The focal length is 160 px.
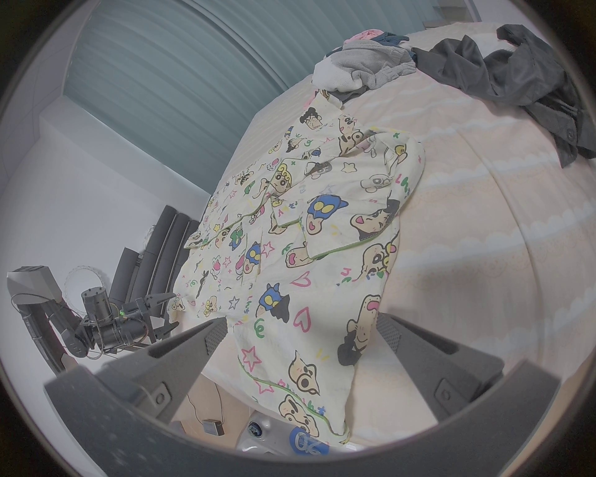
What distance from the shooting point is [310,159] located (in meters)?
0.24

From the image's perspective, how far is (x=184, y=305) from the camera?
31.4 cm

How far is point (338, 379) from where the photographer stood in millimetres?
104

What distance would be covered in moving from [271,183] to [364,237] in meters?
0.19

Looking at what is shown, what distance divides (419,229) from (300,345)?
0.506 feet

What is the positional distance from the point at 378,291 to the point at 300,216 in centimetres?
13.3

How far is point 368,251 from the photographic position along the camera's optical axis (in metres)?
0.14

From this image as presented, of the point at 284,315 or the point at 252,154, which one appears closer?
the point at 284,315

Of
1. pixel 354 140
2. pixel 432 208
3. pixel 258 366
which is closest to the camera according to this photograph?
pixel 432 208

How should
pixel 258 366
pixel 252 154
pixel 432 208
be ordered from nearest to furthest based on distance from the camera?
pixel 432 208
pixel 258 366
pixel 252 154

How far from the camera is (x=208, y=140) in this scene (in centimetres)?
145.2

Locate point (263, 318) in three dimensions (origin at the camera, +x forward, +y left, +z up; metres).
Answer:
(0.175, 0.040, -0.094)

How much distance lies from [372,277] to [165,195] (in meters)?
2.25

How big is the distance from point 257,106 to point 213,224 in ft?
4.57

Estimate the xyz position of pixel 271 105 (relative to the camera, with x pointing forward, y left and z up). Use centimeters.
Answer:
(87.9, 17.7, 89.6)

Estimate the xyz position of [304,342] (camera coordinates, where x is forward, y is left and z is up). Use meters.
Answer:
(0.135, -0.007, -0.097)

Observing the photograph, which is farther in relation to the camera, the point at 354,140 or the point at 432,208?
the point at 354,140

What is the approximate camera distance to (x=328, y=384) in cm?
10.7

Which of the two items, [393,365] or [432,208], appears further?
[432,208]

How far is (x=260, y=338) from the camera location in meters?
0.17

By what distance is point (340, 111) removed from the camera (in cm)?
26.7

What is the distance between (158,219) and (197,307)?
1.84 meters

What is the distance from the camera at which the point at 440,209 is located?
115 millimetres
